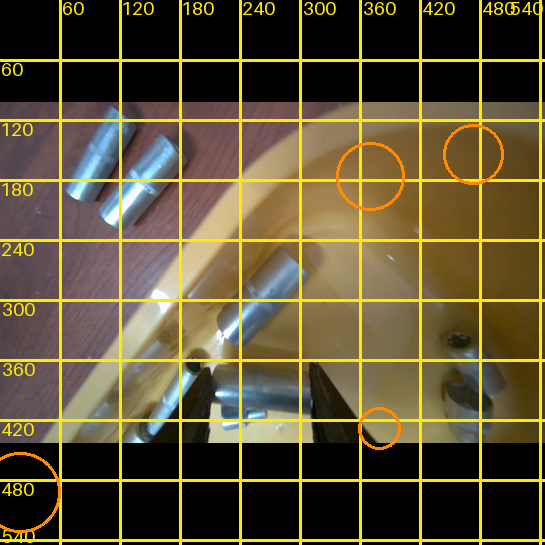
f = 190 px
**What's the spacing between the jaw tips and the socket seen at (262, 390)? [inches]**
0.4in

